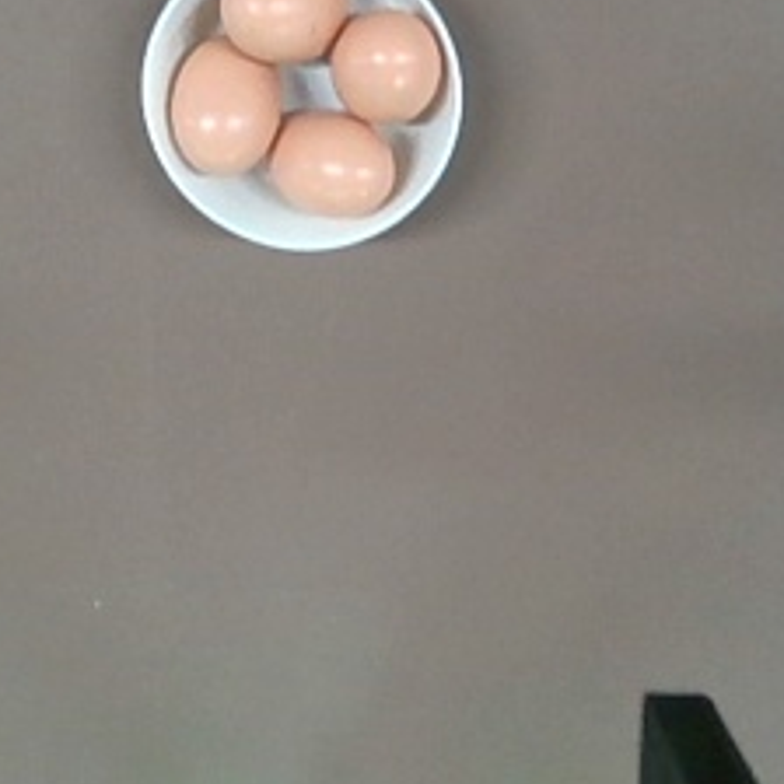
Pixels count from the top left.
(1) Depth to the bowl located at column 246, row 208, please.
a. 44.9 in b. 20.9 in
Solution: b.
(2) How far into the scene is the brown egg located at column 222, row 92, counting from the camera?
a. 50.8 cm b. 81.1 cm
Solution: a.
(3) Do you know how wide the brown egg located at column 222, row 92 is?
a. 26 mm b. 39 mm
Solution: b.
